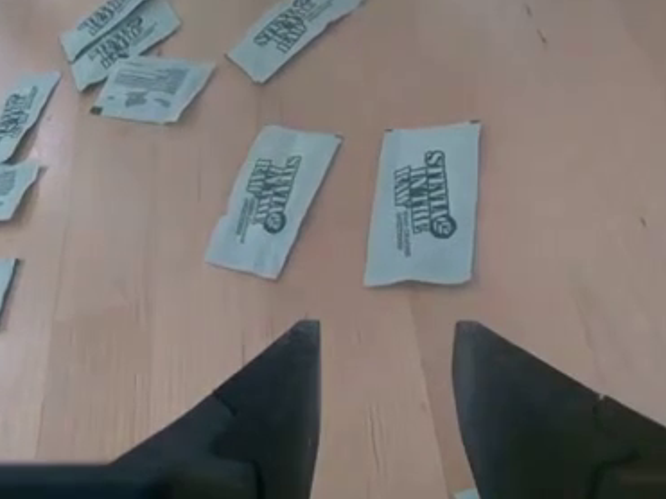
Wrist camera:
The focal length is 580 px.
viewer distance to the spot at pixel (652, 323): 6.1 in
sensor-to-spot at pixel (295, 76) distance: 9.8 in
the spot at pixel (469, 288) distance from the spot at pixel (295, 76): 4.9 in
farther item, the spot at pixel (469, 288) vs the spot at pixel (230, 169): the spot at pixel (230, 169)
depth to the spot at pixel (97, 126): 11.0 in
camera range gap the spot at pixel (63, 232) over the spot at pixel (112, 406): 2.0 in
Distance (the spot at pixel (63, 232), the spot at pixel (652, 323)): 8.9 in
